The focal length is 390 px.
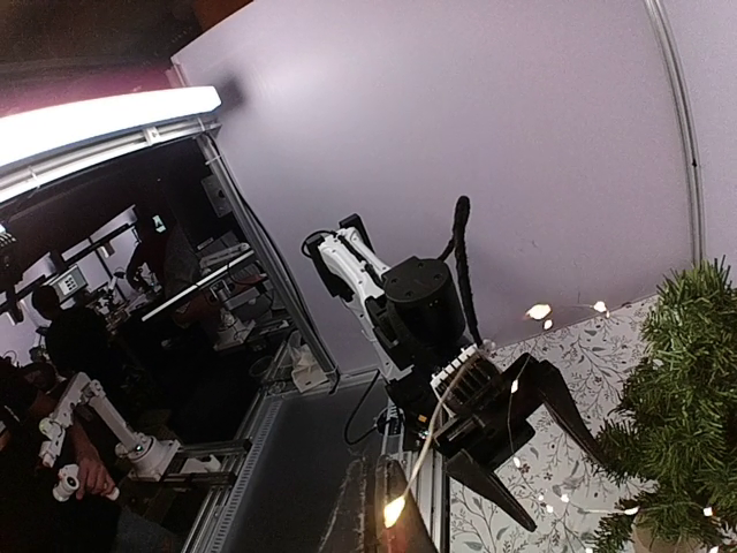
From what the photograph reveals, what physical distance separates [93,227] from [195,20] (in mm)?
2359

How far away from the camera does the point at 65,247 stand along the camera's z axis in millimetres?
3062

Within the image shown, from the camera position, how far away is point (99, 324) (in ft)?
8.646

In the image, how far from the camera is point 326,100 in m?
0.745

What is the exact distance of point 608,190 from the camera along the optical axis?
0.749 m

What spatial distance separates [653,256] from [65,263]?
13.347 feet

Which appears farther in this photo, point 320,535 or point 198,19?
point 198,19

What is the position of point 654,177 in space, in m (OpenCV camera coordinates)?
(0.647, -0.220, 0.715)

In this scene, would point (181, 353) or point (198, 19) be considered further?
point (181, 353)

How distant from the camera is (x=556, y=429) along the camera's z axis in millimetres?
618

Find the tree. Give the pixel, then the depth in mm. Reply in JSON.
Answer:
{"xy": [691, 393], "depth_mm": 231}

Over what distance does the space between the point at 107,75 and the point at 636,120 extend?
11.079 ft

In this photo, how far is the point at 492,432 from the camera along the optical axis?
266 mm

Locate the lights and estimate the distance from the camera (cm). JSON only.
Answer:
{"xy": [395, 510], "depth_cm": 6.9}

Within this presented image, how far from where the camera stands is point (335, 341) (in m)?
1.015

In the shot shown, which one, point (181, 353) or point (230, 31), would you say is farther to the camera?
point (181, 353)

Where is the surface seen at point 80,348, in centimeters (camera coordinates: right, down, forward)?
(-213.5, 54.3, 231.1)

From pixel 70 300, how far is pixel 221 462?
2952 mm

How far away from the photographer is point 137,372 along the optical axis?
10.050ft
